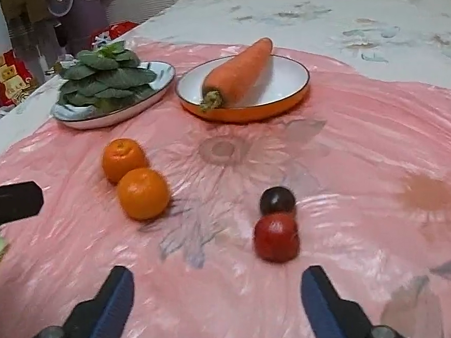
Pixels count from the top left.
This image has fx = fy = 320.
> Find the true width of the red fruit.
3.0 cm
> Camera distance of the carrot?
It's 33.9 cm away.
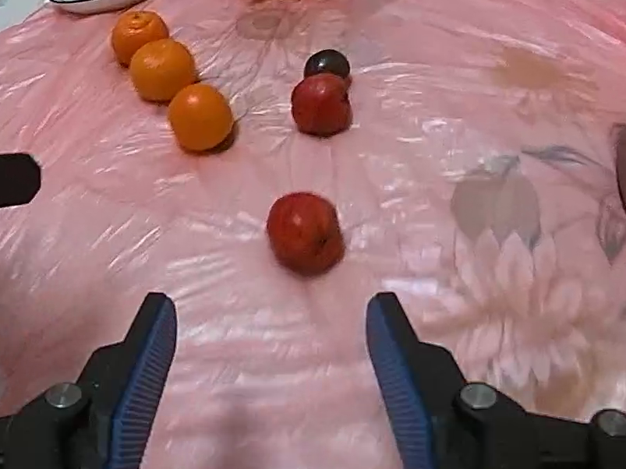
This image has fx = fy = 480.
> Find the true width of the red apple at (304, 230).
3.0 cm
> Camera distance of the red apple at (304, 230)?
It's 19.2 cm away.
